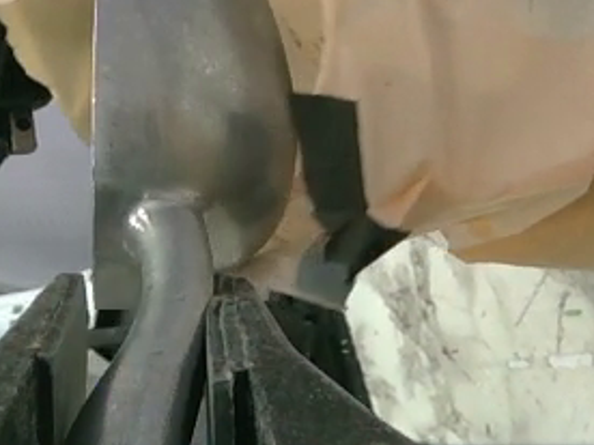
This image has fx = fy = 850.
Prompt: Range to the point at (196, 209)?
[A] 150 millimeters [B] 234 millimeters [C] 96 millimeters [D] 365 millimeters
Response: [A]

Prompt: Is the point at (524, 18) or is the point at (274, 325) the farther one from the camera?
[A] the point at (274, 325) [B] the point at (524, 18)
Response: [B]

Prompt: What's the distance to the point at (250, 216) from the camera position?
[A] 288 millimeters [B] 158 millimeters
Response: [B]

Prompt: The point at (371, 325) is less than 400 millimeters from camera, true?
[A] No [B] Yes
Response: [A]

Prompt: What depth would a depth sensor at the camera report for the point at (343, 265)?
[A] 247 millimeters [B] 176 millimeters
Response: [B]

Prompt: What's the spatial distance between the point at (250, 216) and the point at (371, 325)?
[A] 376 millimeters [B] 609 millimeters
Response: [A]

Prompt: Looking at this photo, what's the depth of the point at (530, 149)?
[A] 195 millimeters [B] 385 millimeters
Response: [A]

